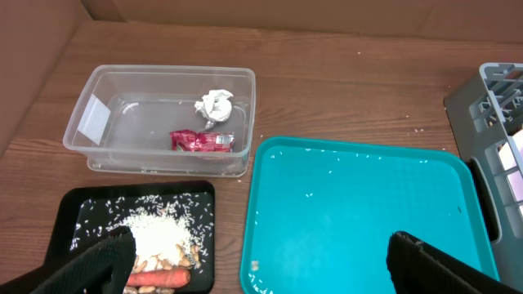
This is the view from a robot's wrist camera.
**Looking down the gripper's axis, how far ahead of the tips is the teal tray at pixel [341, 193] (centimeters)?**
33.8 centimeters

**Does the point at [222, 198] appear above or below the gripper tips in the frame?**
Above

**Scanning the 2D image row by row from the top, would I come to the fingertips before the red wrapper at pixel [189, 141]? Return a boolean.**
False

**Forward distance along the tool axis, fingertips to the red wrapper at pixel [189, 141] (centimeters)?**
38.9 centimeters

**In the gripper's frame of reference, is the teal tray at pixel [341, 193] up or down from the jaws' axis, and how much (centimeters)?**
Down by 22.2 centimeters

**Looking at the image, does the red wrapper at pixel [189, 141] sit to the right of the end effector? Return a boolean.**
False

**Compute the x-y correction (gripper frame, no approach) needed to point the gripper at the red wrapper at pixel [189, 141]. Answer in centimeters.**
Left by 13.8 centimeters and down by 14.0 centimeters

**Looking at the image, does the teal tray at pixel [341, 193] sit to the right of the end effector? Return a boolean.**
True

